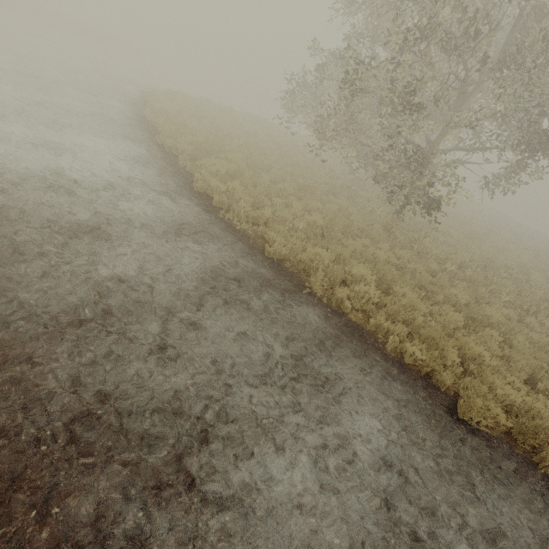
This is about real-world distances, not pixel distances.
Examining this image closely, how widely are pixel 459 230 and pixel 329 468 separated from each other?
1864cm

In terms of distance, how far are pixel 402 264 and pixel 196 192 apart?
7.30m

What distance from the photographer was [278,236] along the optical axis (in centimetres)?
752

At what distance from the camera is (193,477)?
9.84ft

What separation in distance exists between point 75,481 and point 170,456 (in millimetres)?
858

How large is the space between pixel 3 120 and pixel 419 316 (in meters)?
13.3

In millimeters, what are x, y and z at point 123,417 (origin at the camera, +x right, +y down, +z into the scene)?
(-1757, 1667, 3203)

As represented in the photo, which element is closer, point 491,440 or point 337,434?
point 337,434

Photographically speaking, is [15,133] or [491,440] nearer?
[491,440]

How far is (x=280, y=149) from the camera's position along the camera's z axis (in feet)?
59.5

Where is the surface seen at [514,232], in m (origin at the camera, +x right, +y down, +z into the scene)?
(22.41, -3.89, 25.66)

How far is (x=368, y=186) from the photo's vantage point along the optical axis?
17375mm

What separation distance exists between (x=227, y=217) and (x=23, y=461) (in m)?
6.63

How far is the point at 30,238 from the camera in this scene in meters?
4.89

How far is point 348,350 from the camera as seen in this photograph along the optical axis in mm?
5480

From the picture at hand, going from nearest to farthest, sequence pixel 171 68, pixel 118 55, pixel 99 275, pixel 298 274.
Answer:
pixel 99 275
pixel 298 274
pixel 118 55
pixel 171 68

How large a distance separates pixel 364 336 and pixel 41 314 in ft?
18.7

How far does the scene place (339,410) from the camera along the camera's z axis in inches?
170

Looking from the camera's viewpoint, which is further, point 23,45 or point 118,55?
point 118,55

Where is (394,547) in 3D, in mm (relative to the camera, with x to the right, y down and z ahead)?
(1371, 3130, 3145)

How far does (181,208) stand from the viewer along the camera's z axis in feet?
25.5

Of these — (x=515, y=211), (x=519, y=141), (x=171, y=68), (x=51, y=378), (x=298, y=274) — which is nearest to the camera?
(x=51, y=378)
